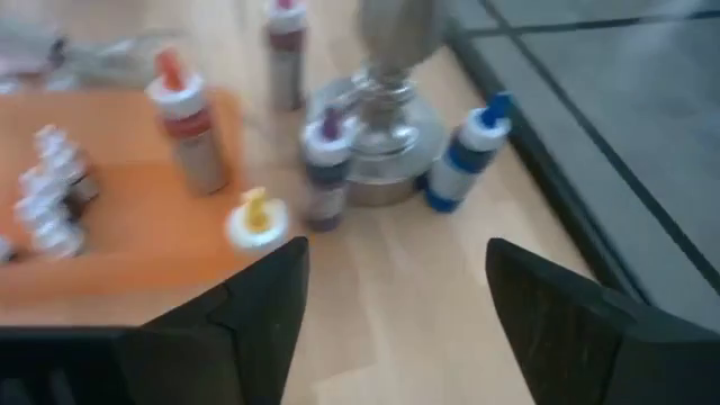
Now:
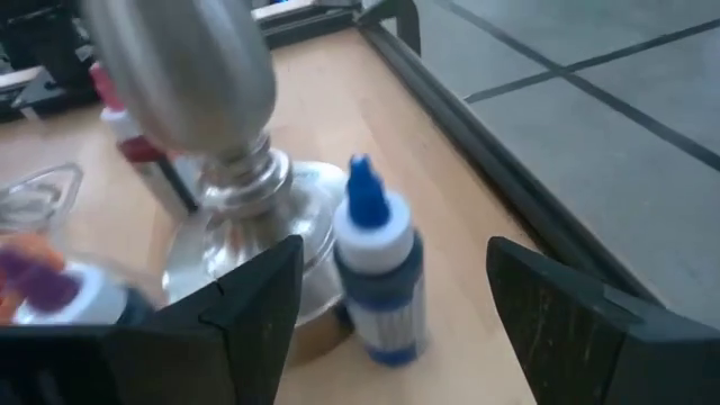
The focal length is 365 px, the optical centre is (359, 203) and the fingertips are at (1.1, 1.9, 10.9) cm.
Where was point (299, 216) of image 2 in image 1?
[402, 121]
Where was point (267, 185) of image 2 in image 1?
[396, 96]
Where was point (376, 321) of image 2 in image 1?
[459, 181]
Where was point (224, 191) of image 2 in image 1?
[372, 87]
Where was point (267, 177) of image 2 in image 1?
[399, 91]
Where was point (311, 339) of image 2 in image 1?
[398, 191]
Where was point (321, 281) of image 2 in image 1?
[409, 161]
